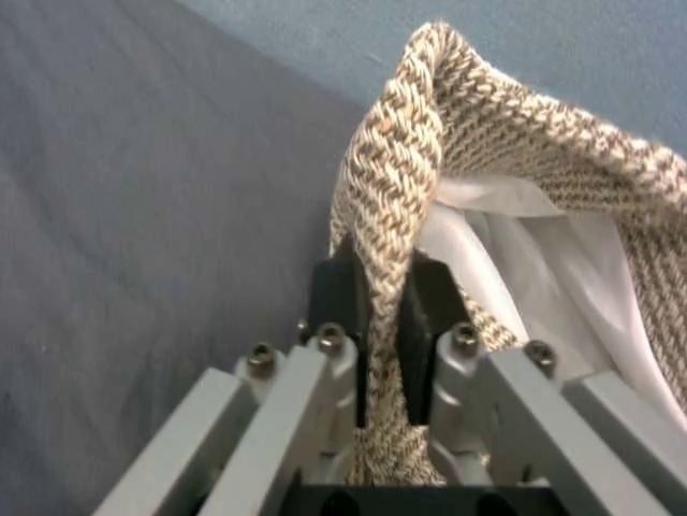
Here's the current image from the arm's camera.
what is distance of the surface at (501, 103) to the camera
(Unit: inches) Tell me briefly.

The camera is separated from the surface at (501, 103) by 5 inches.

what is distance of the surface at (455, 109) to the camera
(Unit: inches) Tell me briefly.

The camera is separated from the surface at (455, 109) by 5 inches.

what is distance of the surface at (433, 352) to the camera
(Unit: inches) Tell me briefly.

The camera is separated from the surface at (433, 352) by 4 inches.

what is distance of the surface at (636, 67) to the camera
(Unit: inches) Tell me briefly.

The camera is separated from the surface at (636, 67) by 11 inches.

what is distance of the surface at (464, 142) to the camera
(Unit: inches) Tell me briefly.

The camera is separated from the surface at (464, 142) by 6 inches.

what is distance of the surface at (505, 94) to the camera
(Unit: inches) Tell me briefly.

The camera is separated from the surface at (505, 94) by 5 inches.

